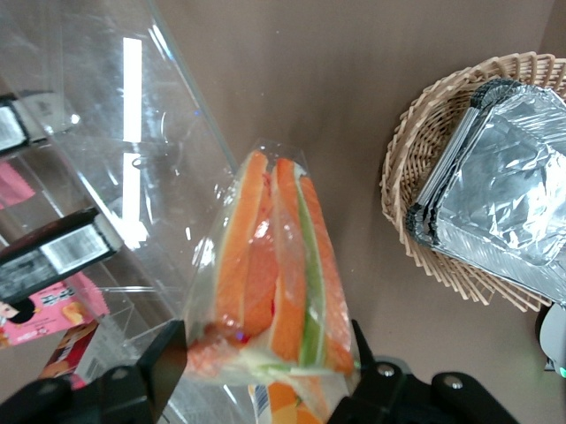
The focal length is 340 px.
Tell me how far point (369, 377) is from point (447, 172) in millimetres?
249

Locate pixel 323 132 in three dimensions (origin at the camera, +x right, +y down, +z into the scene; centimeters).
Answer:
(3.7, -8.1, 34.5)

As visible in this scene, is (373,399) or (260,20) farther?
(260,20)

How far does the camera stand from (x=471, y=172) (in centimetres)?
33.6

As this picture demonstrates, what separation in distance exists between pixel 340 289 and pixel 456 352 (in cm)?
44.2

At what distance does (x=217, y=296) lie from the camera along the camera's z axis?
114 millimetres

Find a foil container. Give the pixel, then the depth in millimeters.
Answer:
(500, 207), 349 millimeters

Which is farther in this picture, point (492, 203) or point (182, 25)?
point (492, 203)

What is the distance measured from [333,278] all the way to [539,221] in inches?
13.43

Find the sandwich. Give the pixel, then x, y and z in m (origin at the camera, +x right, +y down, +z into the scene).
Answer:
(273, 283), at (-0.005, 0.025, 0.122)

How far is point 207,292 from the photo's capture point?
12.3 cm

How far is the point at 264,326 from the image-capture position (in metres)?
0.11

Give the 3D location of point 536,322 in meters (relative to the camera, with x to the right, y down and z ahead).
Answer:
(0.355, 0.157, 0.480)

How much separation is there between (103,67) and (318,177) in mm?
214

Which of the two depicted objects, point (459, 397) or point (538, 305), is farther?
point (538, 305)

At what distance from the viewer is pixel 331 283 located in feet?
0.42

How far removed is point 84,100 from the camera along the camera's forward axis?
0.713ft

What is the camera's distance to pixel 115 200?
221 millimetres

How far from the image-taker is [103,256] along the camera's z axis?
8.03 inches
